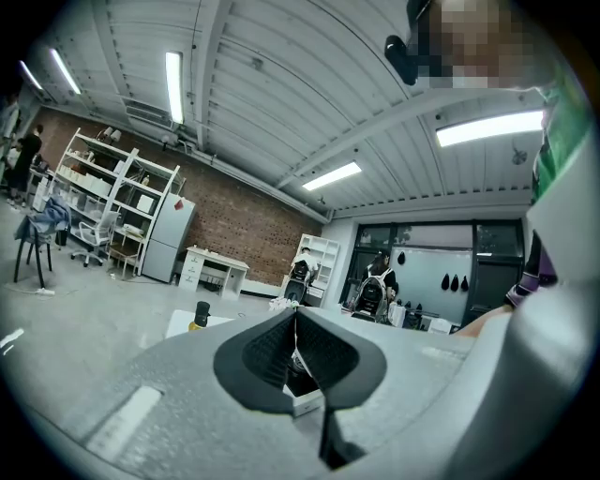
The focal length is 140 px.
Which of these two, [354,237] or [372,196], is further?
[354,237]

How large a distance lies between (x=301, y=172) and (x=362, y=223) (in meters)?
2.217

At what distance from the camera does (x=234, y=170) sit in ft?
8.925

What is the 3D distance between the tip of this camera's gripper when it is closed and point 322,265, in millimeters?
3557

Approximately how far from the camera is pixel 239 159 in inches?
115.27

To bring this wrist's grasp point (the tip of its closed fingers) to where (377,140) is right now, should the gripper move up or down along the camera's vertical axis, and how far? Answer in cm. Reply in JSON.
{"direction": "up", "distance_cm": 137.1}

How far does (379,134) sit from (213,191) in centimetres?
329.8

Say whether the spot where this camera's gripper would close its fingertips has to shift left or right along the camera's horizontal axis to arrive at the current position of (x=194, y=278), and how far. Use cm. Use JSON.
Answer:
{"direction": "left", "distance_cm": 194.9}

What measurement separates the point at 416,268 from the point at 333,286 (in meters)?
1.973

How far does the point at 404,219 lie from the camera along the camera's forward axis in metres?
2.688

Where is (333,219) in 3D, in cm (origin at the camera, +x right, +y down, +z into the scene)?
(106.8, -55.5, 428.8)

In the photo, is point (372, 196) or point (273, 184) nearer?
point (372, 196)

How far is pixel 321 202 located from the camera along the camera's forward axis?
10.271 feet

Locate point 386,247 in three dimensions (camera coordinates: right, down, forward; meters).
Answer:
(2.071, 0.219, 3.025)

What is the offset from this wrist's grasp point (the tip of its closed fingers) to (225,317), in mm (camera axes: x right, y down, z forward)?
(-1152, 1196, 1799)

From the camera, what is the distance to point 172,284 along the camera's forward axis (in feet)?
6.725

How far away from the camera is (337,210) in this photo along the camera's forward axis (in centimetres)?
412.9

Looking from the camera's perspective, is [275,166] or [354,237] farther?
[354,237]

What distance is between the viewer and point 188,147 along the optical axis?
221.5 centimetres

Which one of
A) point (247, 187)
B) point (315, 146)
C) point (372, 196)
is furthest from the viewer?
point (247, 187)

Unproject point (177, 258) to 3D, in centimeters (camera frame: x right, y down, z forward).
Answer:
(-240.4, 41.0, 230.8)

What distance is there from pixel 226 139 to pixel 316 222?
3287mm

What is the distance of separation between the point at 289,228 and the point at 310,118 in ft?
9.065

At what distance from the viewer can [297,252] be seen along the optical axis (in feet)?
12.435

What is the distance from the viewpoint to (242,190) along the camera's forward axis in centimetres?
320.7

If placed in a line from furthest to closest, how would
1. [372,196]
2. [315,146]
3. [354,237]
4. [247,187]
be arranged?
1. [354,237]
2. [247,187]
3. [372,196]
4. [315,146]

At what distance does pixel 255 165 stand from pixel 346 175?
2152 mm
